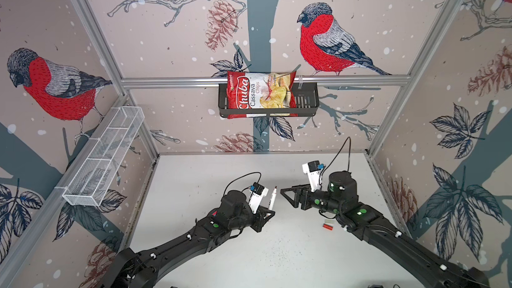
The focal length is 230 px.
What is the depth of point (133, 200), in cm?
109.6
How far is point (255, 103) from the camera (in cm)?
89.6
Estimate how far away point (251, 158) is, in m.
1.27
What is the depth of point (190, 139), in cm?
121.6
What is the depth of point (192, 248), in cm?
53.0
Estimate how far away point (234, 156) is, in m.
1.26
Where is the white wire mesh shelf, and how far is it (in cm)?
(111, 144), 83.7 cm
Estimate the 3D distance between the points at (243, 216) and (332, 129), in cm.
74.7
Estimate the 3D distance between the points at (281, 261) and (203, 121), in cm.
74.2
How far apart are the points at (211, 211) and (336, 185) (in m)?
0.35
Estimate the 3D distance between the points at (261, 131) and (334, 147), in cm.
42.2
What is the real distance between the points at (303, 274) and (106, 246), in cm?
75.3
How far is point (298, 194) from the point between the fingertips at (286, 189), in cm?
9.6
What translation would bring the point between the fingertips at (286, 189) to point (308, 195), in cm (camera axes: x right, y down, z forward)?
5.3, 1.0, -9.2
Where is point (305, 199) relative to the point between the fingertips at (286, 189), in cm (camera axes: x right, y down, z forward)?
4.1, 2.0, -10.3
